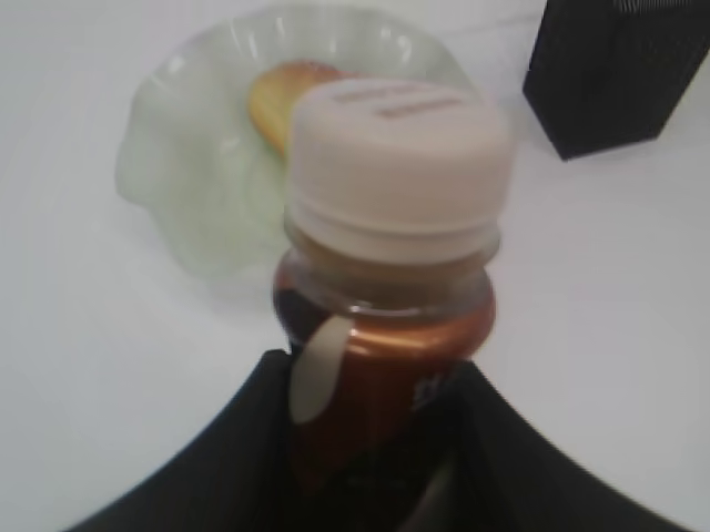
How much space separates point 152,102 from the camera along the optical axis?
34.7cm

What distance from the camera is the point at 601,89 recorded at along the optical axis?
12.86 inches

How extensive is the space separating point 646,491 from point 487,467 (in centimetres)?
23.6

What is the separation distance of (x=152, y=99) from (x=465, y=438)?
0.321 metres

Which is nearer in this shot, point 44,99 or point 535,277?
point 535,277

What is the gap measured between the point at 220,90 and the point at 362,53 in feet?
0.337

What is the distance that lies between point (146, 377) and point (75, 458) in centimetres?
5.1

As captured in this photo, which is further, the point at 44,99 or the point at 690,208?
the point at 44,99

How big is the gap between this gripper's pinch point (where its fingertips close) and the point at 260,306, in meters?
0.215

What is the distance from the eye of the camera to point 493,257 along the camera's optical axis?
333 mm

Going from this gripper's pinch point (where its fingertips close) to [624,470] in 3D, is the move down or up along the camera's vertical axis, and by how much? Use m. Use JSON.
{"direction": "down", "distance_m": 0.077}

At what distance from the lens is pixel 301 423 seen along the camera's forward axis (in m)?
0.099

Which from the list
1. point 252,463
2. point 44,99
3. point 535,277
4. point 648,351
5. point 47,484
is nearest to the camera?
point 252,463

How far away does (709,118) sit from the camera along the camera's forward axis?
39.3 cm

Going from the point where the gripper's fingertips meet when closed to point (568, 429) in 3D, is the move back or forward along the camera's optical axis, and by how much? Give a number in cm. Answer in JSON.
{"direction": "forward", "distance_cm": 16.0}

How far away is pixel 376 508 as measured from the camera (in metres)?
0.097

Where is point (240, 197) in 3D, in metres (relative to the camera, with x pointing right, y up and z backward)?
(-0.077, 0.034, -0.366)

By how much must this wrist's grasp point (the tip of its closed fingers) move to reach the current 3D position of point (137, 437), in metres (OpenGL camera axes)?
(-0.117, -0.068, -0.168)

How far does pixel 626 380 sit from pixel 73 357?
306 mm

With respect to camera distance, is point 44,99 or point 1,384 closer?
point 1,384

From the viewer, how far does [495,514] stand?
0.247ft

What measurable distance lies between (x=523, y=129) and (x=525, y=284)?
0.422ft

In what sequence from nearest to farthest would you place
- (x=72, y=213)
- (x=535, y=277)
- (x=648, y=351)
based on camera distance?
(x=648, y=351)
(x=535, y=277)
(x=72, y=213)

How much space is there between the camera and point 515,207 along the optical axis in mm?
359

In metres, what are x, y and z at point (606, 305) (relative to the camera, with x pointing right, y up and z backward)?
(0.145, -0.033, -0.318)

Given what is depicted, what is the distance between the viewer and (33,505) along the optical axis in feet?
0.893

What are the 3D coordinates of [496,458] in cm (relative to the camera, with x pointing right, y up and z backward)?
(2.0, -3.0, -7.8)
